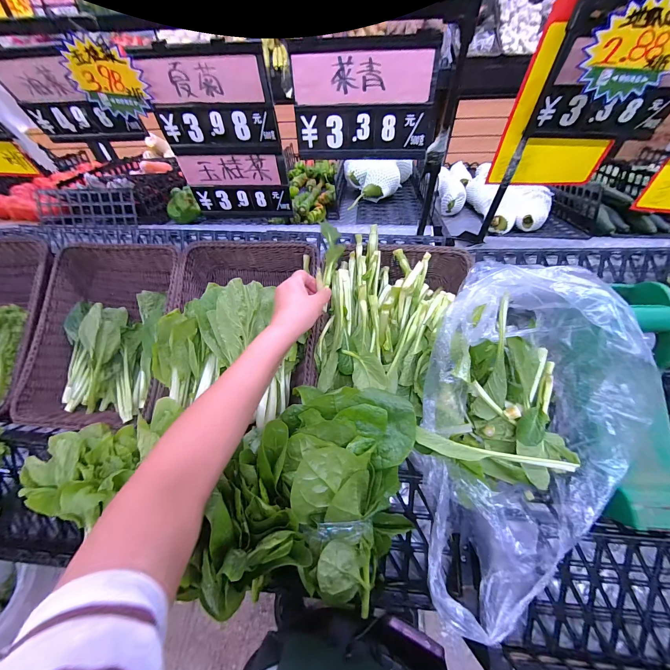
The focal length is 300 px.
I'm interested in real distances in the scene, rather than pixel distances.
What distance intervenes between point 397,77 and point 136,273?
2.106 ft

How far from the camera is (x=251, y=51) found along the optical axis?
1.528 feet

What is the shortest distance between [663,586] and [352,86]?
876mm

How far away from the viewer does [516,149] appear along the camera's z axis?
22.07 inches

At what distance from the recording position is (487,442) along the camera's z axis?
0.462 metres

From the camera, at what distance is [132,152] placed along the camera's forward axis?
1163 millimetres

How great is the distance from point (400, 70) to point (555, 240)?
53.7cm

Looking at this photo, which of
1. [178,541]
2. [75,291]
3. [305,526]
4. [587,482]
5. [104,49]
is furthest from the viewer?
[75,291]

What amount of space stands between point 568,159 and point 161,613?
89.6 centimetres

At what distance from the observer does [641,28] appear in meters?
0.420

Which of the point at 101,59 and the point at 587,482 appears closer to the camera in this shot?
the point at 587,482

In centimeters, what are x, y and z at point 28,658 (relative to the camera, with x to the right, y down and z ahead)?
(-15.7, 16.6, 15.4)

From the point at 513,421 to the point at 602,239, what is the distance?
0.585 meters

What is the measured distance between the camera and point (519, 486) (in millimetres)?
469

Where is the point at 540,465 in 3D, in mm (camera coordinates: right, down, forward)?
(289, 184, 423)

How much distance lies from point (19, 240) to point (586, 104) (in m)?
1.178

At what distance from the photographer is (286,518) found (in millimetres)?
366

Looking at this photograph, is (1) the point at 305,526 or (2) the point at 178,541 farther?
(1) the point at 305,526

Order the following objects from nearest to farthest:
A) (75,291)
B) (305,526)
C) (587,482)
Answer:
(305,526)
(587,482)
(75,291)

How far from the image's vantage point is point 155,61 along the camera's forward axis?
0.488 meters

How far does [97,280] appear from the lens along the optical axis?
695 mm

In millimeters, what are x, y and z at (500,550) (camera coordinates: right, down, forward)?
(231, 299, 419)

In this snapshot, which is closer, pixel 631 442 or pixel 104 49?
pixel 631 442
